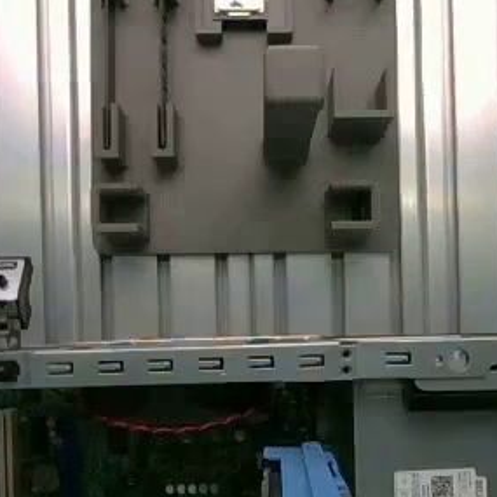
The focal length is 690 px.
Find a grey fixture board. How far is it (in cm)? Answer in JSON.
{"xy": [246, 131], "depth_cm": 46.6}
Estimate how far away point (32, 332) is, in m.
0.477
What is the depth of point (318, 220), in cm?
46.8
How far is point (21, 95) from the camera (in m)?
0.475
